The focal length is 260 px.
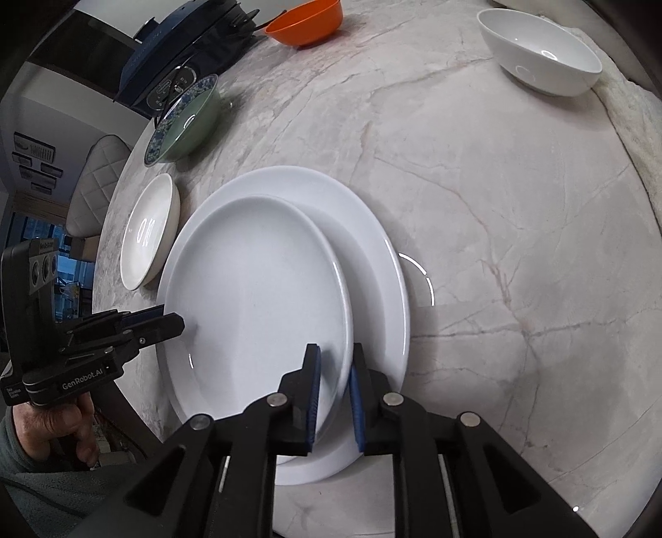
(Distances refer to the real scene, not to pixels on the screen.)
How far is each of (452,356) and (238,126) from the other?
11.86 inches

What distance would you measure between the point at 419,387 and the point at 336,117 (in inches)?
8.06

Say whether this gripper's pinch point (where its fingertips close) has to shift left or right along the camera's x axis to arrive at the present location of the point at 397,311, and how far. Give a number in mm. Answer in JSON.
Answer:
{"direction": "right", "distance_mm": 28}

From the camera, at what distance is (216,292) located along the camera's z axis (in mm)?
179

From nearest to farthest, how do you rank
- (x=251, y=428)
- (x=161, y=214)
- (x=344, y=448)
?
1. (x=251, y=428)
2. (x=344, y=448)
3. (x=161, y=214)

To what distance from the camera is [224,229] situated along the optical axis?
168mm

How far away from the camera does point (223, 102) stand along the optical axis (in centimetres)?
27.2

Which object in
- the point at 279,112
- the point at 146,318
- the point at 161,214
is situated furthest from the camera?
the point at 161,214

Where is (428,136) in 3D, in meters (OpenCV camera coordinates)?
(0.065, -0.102, 0.142)

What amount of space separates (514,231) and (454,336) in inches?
2.67

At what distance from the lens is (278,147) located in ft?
0.65

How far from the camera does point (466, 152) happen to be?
12.9cm

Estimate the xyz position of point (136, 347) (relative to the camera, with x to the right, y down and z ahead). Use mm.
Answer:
(-138, 42, 136)

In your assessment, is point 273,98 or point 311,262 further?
point 273,98

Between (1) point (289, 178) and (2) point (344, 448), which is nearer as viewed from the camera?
(2) point (344, 448)

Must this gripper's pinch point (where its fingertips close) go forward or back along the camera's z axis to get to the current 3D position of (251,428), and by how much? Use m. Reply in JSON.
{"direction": "back", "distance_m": 0.065}

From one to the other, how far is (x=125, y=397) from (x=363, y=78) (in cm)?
52.5

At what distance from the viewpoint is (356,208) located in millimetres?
128

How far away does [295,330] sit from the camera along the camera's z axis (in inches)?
5.77

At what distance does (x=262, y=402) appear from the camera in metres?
0.08

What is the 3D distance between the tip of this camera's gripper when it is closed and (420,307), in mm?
53

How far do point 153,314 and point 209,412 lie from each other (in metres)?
0.10

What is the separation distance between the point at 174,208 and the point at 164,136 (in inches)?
6.65

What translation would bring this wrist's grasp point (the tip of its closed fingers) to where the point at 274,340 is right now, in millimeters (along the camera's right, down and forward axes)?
(-38, -3, 25)

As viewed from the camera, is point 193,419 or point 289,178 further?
point 289,178

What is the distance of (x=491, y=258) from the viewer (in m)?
0.12

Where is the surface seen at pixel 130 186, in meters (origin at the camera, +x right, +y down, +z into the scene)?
(-0.443, -0.221, 0.395)
